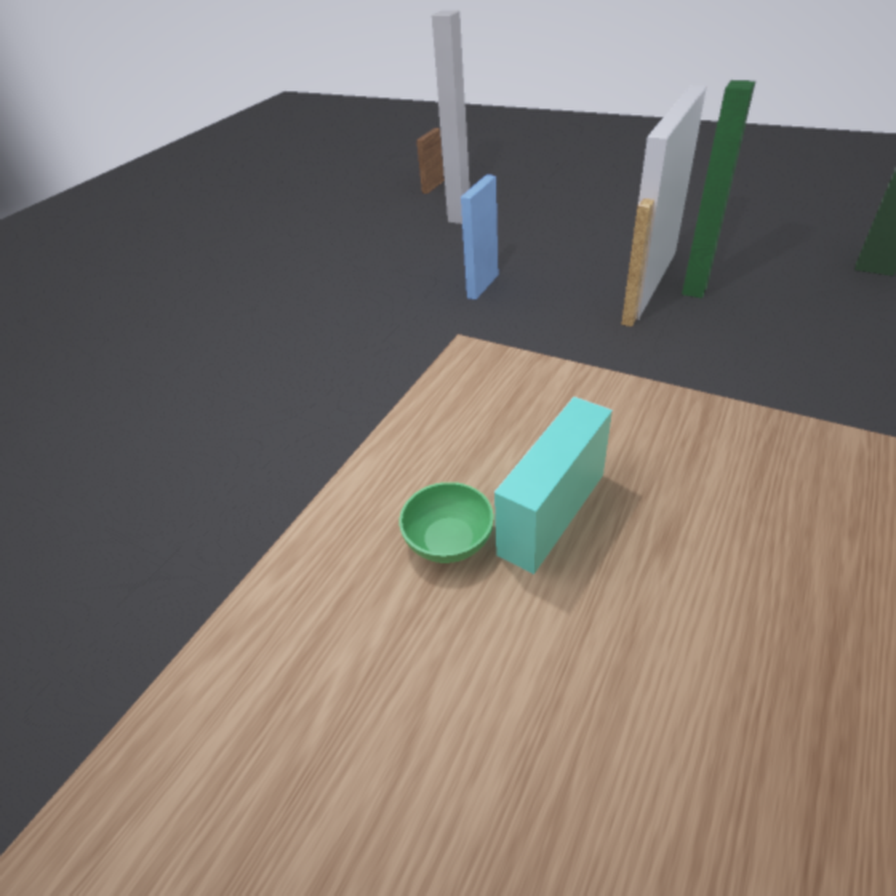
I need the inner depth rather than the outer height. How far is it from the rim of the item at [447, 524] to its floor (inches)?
2.0
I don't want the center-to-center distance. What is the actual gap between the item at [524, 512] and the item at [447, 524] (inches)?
0.5
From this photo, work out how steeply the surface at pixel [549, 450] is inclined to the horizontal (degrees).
0
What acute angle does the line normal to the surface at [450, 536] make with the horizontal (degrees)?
90
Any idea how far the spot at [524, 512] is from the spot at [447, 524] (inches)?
7.8
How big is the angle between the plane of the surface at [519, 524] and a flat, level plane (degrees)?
90
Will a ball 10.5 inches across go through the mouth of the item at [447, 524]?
No
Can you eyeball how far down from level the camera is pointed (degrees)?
44
